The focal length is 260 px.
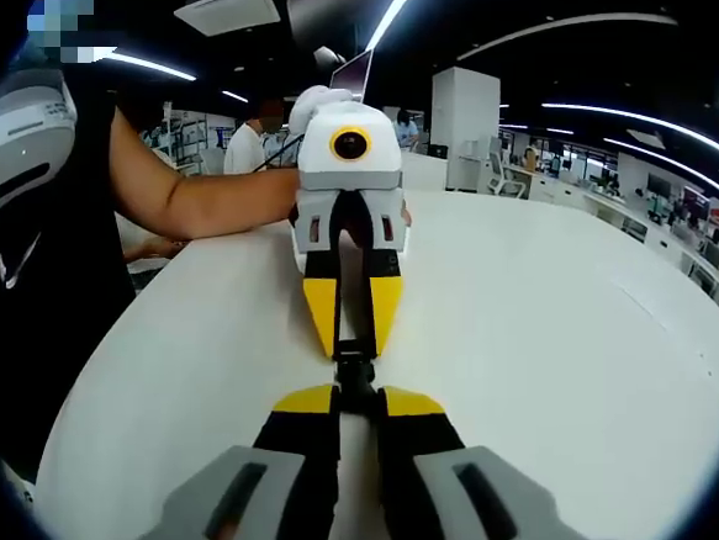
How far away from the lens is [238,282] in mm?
225

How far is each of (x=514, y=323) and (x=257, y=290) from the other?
215mm

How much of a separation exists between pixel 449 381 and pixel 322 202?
6.07 inches

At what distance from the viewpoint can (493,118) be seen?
373.6cm

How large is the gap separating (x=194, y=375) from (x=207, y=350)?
0.023m

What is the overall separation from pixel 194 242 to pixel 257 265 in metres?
0.155

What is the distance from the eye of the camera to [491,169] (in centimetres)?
306.0

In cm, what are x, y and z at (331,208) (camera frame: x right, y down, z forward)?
(-2.1, -4.6, 19.2)

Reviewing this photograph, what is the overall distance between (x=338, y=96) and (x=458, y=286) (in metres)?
0.197

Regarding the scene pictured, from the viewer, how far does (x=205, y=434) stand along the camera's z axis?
9.3 centimetres

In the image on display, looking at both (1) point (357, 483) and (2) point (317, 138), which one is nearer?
(1) point (357, 483)

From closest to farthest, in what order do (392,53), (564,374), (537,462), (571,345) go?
1. (537,462)
2. (564,374)
3. (571,345)
4. (392,53)

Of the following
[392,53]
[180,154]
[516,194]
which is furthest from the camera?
[180,154]

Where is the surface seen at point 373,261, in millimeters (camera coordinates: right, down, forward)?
(9, -5, 169)

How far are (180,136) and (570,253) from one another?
6.310 meters

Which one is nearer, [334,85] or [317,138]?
[317,138]

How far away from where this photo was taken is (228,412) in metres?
0.108

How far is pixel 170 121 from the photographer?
367.3 centimetres

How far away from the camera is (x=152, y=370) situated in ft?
0.400

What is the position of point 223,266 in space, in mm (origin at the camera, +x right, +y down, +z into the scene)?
(-147, -4, 254)

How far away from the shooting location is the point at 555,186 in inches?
79.25

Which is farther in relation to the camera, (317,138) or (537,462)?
(317,138)

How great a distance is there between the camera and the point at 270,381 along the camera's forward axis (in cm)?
13.0
